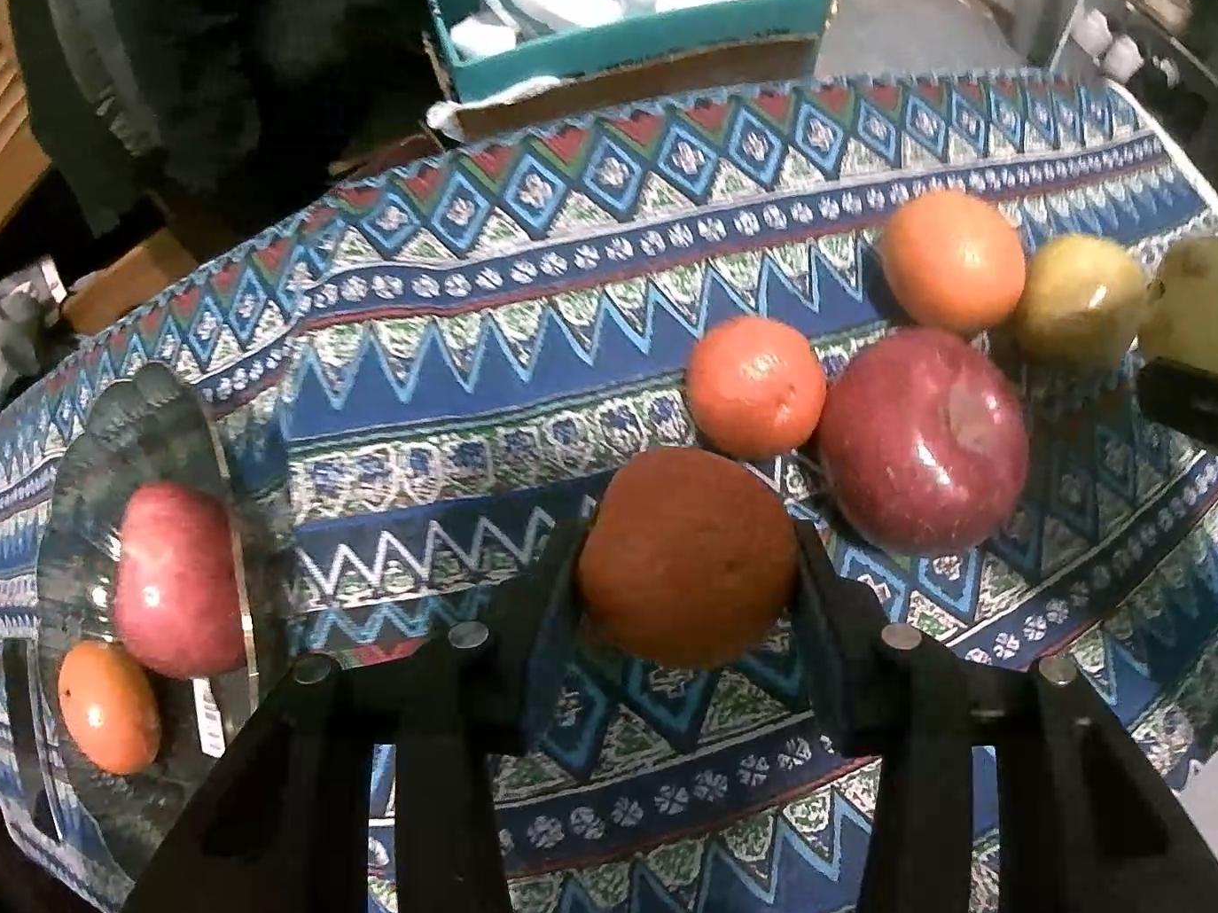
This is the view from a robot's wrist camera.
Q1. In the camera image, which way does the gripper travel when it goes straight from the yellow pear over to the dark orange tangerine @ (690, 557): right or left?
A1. left

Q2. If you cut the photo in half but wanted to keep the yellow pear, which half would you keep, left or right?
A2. right

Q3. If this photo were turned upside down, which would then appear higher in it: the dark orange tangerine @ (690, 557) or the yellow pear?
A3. the dark orange tangerine

